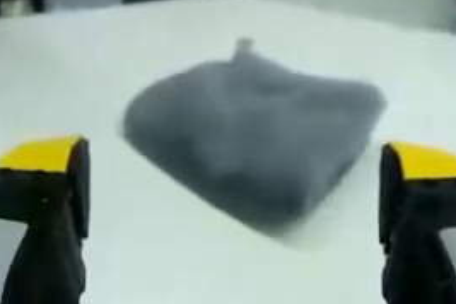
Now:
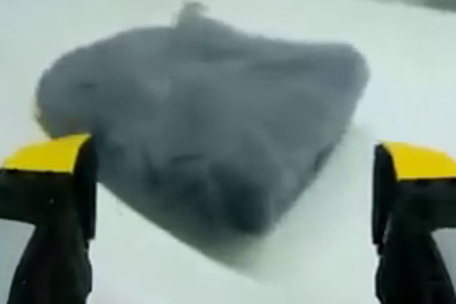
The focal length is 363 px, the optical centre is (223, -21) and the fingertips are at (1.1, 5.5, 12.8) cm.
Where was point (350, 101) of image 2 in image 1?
[368, 129]
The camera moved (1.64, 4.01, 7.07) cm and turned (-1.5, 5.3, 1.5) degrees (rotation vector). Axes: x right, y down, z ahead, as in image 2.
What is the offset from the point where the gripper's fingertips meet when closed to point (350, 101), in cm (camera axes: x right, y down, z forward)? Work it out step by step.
In image 1: (368, 129)
Lens distortion: too large to triangulate
Depth by eye ≈ 20.4 cm
Right of the camera ≈ 7.8 cm
Down from the camera ≈ 7.5 cm
Offset = (right, down, depth) - fingertips = (7.8, 7.5, 20.4) - (1.1, 5.5, 12.8) = (6.7, 2.0, 7.6) cm
Would closing now pinch that exact spot? no
